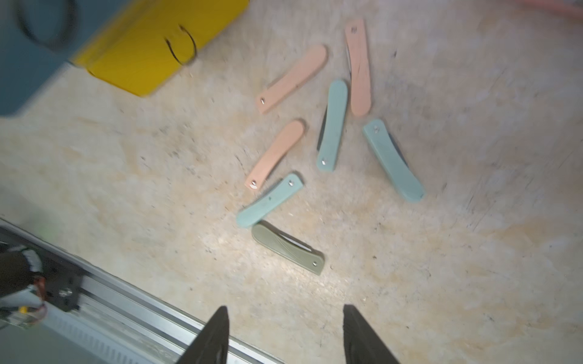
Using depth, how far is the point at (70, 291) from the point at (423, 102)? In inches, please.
Around 21.7in.
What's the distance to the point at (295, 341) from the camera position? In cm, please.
I'd estimate 26.6cm.
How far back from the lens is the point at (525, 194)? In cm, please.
About 21.1cm from the camera.
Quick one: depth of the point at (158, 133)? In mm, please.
The point at (158, 133) sits about 287mm away.
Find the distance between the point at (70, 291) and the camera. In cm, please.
31.7cm, roughly.
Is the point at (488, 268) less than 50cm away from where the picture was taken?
Yes.
